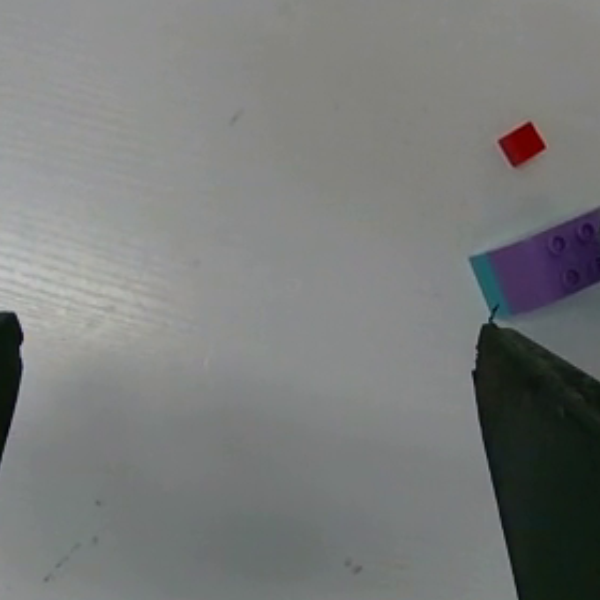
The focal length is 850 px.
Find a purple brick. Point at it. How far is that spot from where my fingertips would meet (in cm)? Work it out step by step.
Where the fingertips would meet: at (242, 339), depth ≈ 14.9 cm
Purple brick: at (556, 264), depth ≈ 37.8 cm
Forward = object depth - fingertip depth = 37.8 - 14.9 = 22.9 cm
Right of the fingertips ≈ 13.2 cm
Down from the fingertips ≈ -0.8 cm
Straight-line distance = √(forward² + right² + down²) = √(22.9² + 13.2² + (-0.8)²) = 26.4 cm
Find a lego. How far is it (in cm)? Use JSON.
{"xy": [521, 142], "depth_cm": 41.5}
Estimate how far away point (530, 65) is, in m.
0.431
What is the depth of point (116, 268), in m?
0.375
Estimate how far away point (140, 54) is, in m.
0.390
